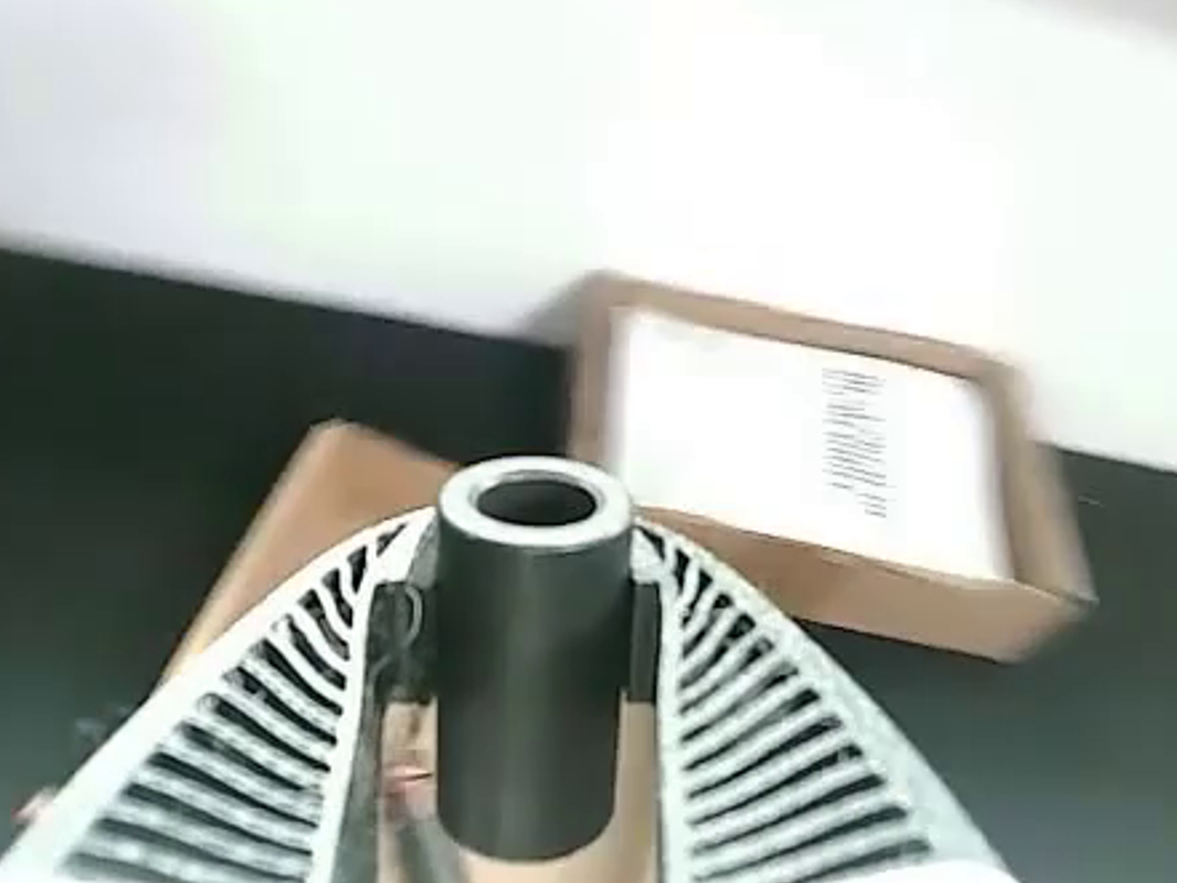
Q: Would the black sleeve make it through a 3 centimeters-wide passage?
A: Yep.
Q: If you measured the black sleeve with a tape, what would you get along its longest side in cm? Tell me briefly.
A: It measures roughly 4.4 centimeters.
Q: Could you tell me how far apart the cardboard box located at (305,497) and the black sleeve located at (532,670) really are in cm? Tell me briefly.
A: Roughly 31.8 centimeters.
Q: Could you estimate how far the cardboard box is from the camera in cm? Tell me briefly.
A: Roughly 42.2 centimeters from the viewpoint.
